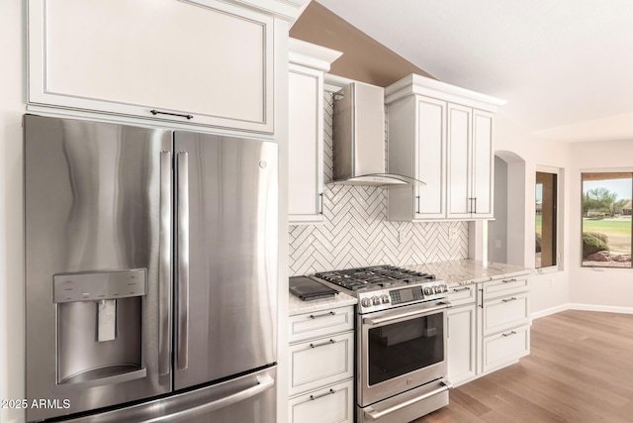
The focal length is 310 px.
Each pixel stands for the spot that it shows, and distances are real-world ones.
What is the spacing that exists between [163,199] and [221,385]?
91cm

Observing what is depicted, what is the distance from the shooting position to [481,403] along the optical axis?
254cm

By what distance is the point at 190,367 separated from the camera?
1.41 metres

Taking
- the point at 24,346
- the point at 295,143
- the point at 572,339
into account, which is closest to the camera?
the point at 24,346

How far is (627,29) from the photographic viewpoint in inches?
98.7

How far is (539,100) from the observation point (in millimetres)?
3604

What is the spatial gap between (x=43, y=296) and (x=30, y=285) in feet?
0.19

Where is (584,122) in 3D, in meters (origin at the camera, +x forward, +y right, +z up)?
(4.03, 3.44, 1.14)

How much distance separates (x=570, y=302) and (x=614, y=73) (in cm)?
359

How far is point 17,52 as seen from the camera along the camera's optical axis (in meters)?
1.21

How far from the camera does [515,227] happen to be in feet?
14.5

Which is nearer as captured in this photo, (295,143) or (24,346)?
(24,346)

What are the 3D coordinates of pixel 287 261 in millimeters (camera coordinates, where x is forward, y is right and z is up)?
(1756, -163, -277)

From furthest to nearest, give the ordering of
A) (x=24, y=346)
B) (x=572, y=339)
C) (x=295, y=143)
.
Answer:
(x=572, y=339) → (x=295, y=143) → (x=24, y=346)

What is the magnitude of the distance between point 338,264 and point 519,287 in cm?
190

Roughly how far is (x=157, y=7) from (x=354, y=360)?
229 centimetres

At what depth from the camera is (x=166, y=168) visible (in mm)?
1365

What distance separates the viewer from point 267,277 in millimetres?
1619

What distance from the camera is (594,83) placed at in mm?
3230

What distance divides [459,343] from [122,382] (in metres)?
2.53

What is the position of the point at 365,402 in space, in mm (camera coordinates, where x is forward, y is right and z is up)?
(2074, 324, -1263)

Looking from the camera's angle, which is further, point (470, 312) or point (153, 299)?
point (470, 312)

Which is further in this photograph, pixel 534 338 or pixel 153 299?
pixel 534 338
